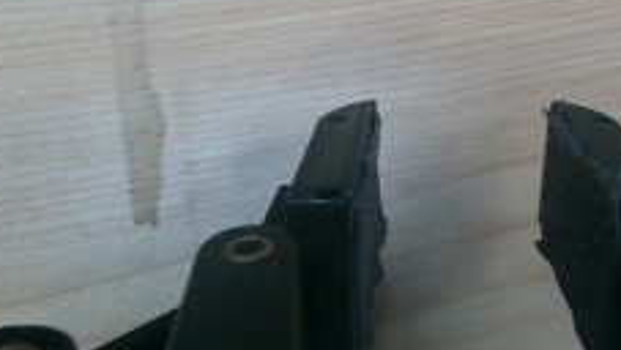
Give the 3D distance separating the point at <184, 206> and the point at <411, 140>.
0.050 meters
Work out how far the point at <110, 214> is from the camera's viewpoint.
0.130 meters
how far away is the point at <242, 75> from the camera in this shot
0.139 meters
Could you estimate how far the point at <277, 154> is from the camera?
0.131 meters
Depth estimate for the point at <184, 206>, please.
0.129 meters
